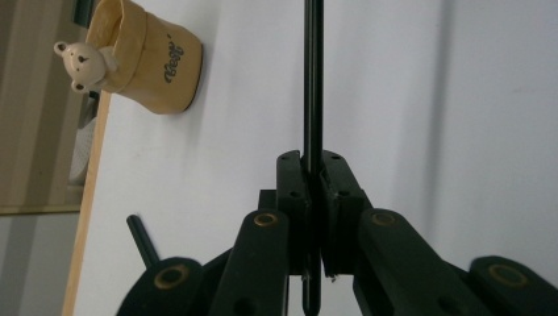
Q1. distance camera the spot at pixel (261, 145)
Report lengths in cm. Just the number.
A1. 21.8

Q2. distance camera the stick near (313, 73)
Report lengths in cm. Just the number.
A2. 8.9

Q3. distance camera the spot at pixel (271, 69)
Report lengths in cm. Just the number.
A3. 22.0

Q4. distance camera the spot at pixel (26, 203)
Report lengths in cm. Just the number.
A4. 113.5

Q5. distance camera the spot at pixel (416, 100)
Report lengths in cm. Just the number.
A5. 15.5

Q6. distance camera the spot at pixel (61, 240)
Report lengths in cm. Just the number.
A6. 120.7

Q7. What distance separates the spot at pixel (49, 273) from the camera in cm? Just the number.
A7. 117.4

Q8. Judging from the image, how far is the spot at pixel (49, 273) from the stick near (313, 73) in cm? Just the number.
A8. 153.7

